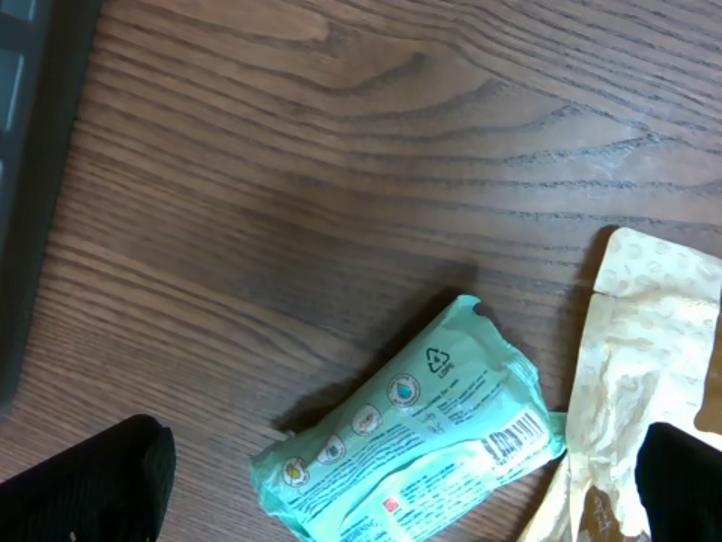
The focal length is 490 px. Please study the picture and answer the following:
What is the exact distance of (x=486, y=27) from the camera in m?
0.185

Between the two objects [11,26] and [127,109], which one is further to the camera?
[127,109]

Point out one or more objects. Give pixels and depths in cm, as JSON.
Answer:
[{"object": "teal packet", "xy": [405, 437], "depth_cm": 19.5}]

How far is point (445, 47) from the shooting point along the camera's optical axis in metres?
0.189

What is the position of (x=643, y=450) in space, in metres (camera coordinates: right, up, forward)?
(0.056, -0.036, 0.092)

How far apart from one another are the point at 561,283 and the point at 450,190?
0.061 m

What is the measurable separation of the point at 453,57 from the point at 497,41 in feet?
0.058

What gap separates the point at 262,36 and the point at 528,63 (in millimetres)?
107

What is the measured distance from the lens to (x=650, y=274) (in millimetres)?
176

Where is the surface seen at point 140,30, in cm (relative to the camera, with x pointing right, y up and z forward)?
(-9.1, 10.0, 21.0)

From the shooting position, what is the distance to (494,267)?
0.202m

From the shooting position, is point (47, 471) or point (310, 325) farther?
point (310, 325)

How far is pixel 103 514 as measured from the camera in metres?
0.083

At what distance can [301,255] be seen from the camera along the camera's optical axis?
0.709 feet

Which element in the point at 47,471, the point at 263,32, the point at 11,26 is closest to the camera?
the point at 47,471

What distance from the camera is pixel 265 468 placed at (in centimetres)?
20.9

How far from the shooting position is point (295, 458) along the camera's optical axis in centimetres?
20.2

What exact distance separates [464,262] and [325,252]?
6.0 cm
